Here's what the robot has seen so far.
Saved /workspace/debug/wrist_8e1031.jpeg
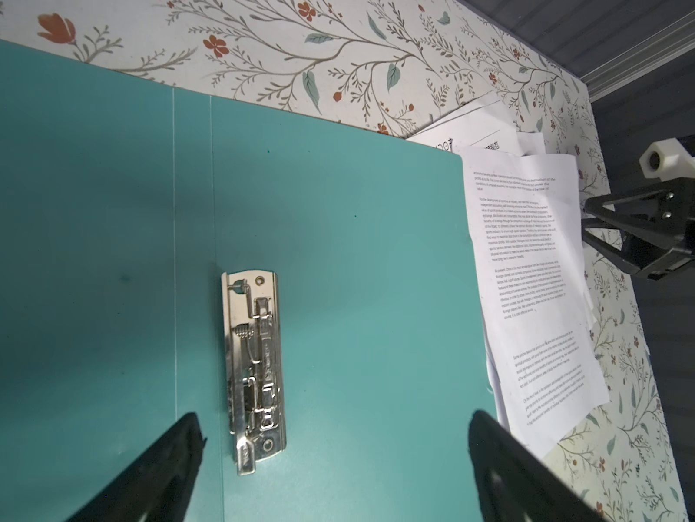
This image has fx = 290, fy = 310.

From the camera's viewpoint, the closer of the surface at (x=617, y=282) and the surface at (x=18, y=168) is the surface at (x=18, y=168).
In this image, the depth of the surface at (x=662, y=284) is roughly 523 mm.
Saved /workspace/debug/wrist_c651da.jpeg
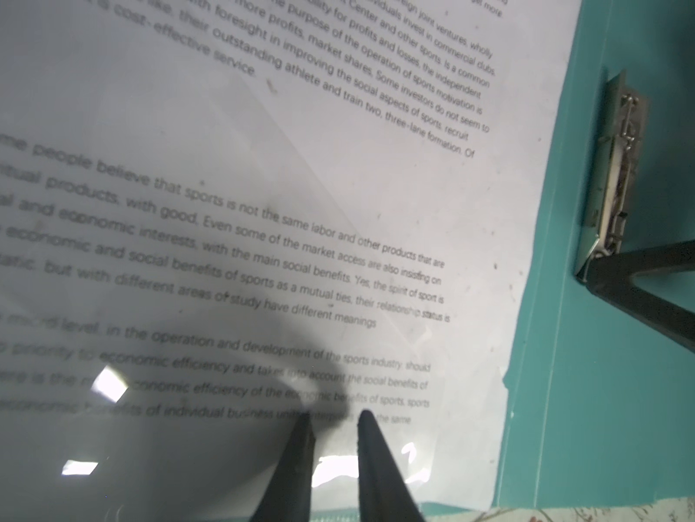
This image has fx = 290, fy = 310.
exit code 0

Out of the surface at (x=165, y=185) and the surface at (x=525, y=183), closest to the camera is the surface at (x=165, y=185).
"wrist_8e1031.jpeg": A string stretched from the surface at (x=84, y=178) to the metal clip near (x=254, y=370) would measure 127 mm.
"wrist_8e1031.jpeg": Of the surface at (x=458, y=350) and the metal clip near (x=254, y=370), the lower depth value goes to the metal clip near (x=254, y=370).
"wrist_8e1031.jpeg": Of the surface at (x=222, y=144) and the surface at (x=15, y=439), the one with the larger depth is the surface at (x=222, y=144).
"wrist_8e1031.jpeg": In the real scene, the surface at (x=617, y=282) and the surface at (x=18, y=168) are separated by 672 mm, point to point.
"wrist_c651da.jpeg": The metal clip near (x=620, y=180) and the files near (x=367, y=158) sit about 139 mm from each other.
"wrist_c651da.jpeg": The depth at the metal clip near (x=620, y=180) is 154 mm.
